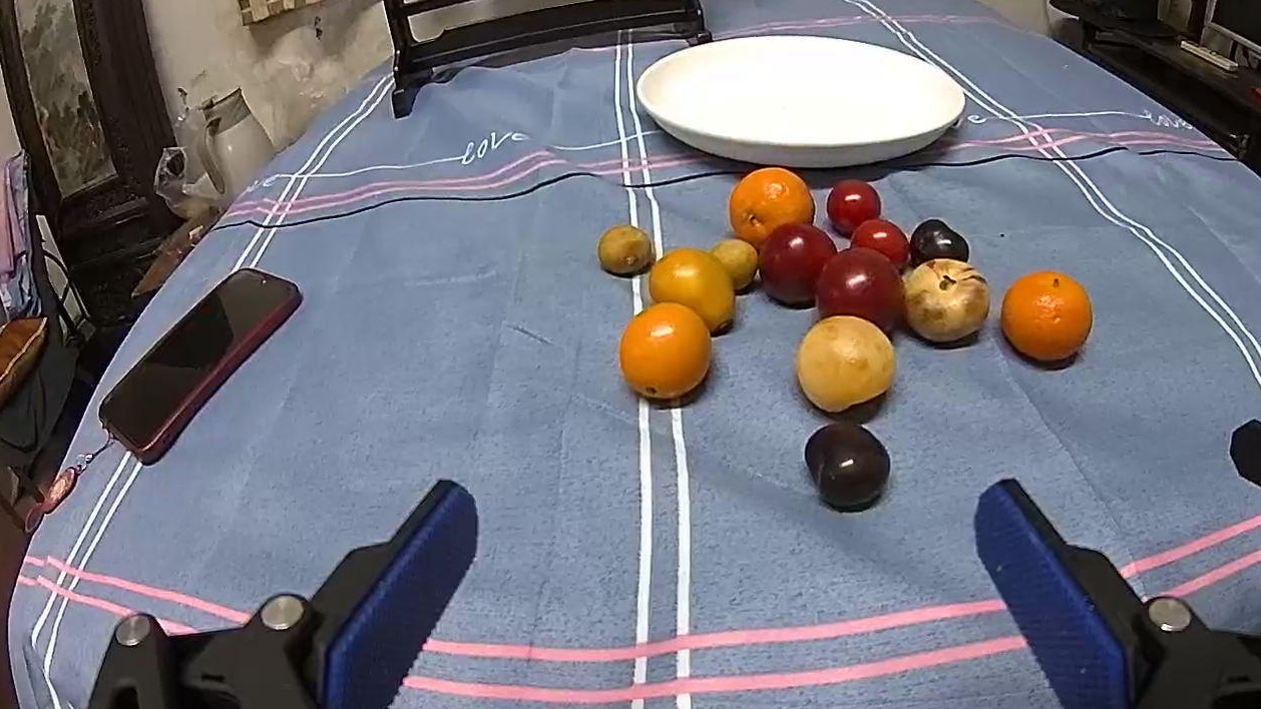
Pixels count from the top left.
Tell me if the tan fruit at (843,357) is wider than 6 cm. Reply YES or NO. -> NO.
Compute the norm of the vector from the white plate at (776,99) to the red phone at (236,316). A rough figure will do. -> ~44 cm.
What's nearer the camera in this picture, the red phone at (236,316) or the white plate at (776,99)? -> The red phone.
